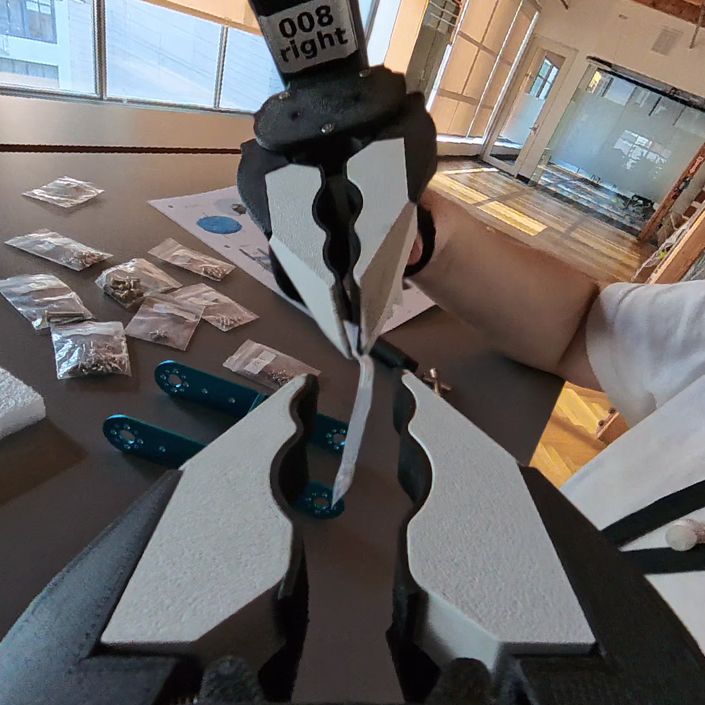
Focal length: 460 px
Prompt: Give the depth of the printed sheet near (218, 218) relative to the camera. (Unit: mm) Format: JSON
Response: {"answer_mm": 532}

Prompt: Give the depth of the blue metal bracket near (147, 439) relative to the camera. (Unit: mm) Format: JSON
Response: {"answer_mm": 231}

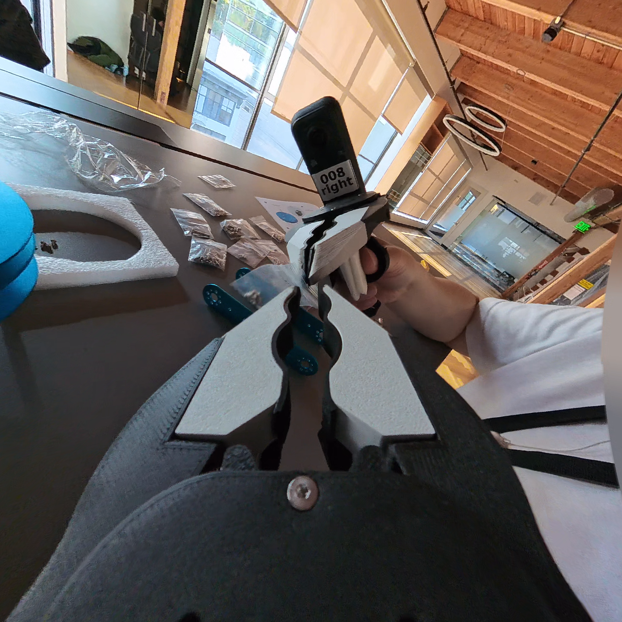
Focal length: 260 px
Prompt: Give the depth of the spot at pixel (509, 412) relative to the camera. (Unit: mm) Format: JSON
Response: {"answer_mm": 270}

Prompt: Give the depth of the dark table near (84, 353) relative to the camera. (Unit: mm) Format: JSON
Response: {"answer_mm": 164}

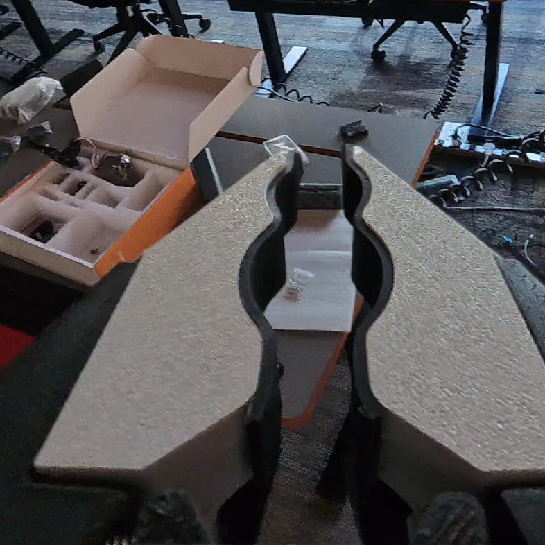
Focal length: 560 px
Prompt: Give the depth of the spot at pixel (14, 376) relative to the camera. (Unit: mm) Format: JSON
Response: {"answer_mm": 82}

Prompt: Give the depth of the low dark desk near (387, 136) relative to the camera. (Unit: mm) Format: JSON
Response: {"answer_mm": 1216}

